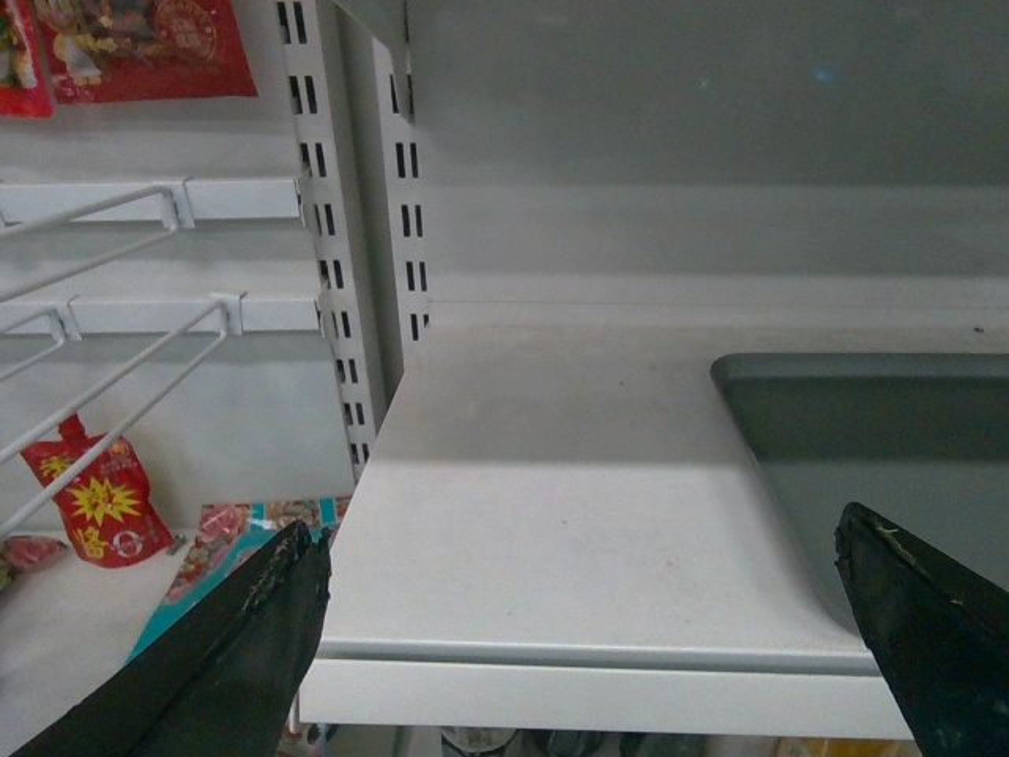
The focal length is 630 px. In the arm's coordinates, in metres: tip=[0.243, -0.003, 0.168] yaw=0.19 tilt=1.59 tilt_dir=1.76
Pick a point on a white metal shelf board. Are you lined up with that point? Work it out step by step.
White metal shelf board: pixel (536, 522)
Spot straight below the gripper: below the image
Offset right in the image: about 0.007 m
Offset up in the image: about 0.184 m
Image right, in the arm's axes = (cos(yaw), sin(yaw)) = (cos(0.19), sin(0.19)) = (0.982, 0.189)
Image up, in the arm's axes = (-sin(yaw), cos(yaw)) = (-0.189, 0.982)
Move = offset right * image right + offset up * image up = 0.007 * (0.982, 0.189) + 0.184 * (-0.189, 0.982) = (-0.028, 0.182) m
Goal = tip + move = (0.243, -0.003) + (-0.028, 0.182) = (0.215, 0.179) m
Length of the move = sqrt((-0.028)^2 + 0.182^2) = 0.184 m
Lined up (within 0.02 m)? 0.184 >= 0.02, so no
